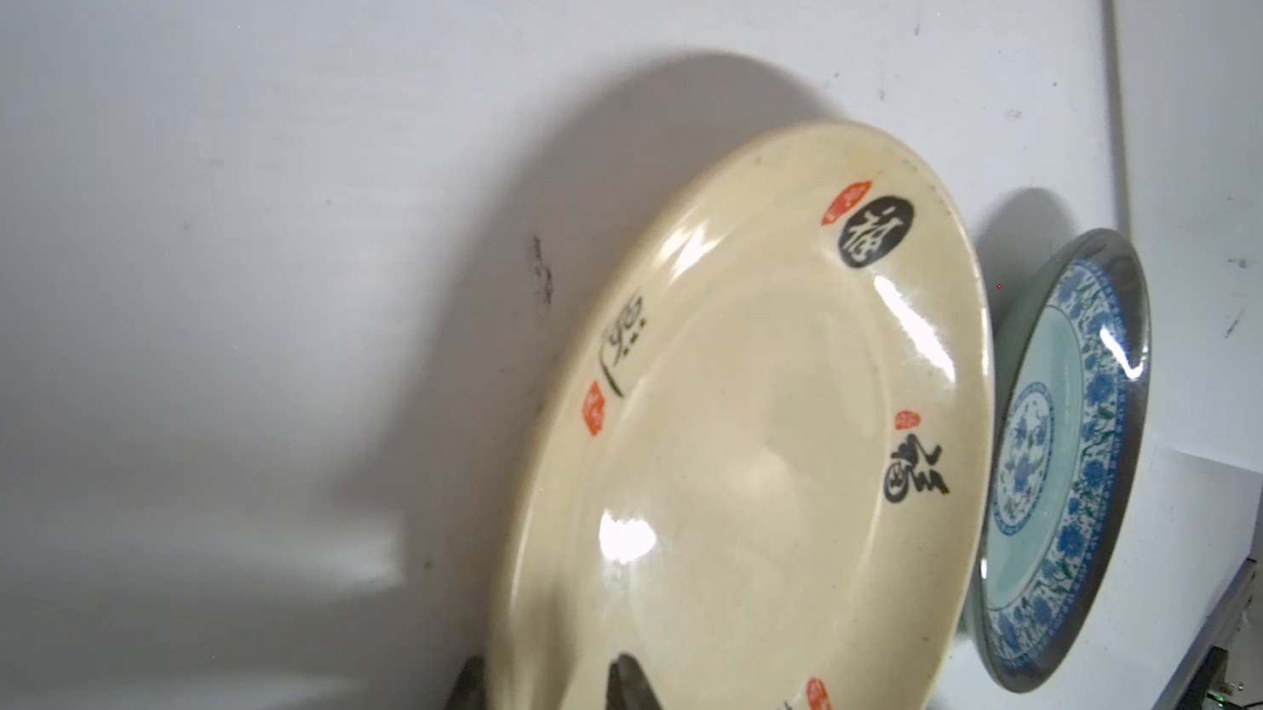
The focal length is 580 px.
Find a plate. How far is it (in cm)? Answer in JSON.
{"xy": [1071, 347], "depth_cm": 22.5}
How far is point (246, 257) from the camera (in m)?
0.069
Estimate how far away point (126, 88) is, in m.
0.061
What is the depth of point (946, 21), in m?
0.151
